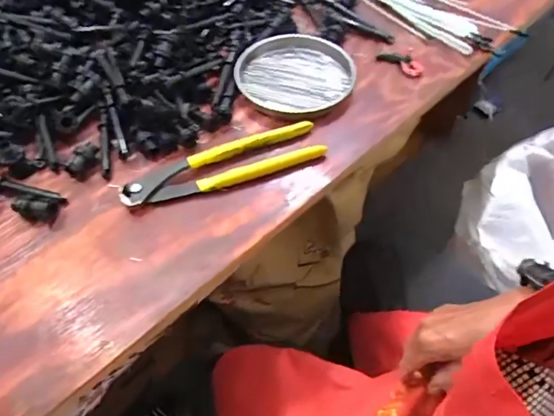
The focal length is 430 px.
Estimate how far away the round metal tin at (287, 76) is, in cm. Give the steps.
Edge pixels: (233, 76), (356, 76)
Real size ≈ 14.4 cm
Apparent size = 356 - 233 = 123 px
Distance from the camera = focal length × real size / apparent size = 430 × 14.4 / 123 = 50.3 cm
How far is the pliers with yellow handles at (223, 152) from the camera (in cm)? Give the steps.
Edge pixels: (120, 200), (306, 121)
Real size ≈ 20.0 cm
Apparent size = √((306 - 120)² + (200 - 121)²) = 202 px
Distance from the camera = focal length × real size / apparent size = 430 × 20.0 / 202 = 42.6 cm
